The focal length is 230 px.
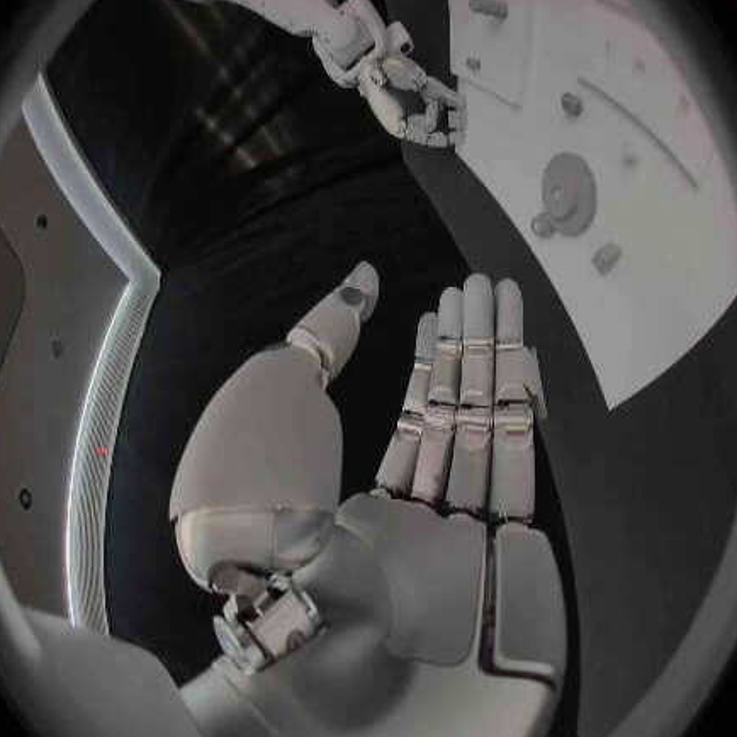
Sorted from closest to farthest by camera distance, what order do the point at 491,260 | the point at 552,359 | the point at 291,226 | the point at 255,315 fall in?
1. the point at 552,359
2. the point at 491,260
3. the point at 255,315
4. the point at 291,226

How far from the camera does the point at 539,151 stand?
0.16 metres

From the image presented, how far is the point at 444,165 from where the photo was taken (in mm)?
419

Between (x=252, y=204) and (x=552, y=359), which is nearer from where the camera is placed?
(x=552, y=359)

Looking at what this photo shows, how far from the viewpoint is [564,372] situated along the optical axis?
0.23m

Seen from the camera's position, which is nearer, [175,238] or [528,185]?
[528,185]

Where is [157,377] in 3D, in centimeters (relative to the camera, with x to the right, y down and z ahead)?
(-104.4, 4.3, 86.7)

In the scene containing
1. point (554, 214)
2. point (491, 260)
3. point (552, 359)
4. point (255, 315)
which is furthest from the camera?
point (255, 315)

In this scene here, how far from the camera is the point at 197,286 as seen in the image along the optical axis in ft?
3.66

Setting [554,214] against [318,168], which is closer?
[554,214]

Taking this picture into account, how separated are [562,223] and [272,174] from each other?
5.643ft

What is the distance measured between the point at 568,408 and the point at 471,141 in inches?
13.44

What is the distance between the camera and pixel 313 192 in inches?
55.66

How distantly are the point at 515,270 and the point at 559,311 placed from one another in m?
0.10

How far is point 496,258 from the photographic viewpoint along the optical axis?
13.49 inches

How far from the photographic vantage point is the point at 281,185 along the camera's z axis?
1.39 m

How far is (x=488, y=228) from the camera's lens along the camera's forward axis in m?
0.34

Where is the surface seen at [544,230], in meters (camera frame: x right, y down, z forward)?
(0.183, -0.114, 0.185)

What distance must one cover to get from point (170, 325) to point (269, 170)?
1026mm

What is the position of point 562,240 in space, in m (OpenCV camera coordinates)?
(0.199, -0.103, 0.175)

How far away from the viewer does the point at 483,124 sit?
9.08 inches

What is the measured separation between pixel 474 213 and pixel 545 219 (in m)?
0.22

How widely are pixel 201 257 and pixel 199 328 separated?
62.3 centimetres
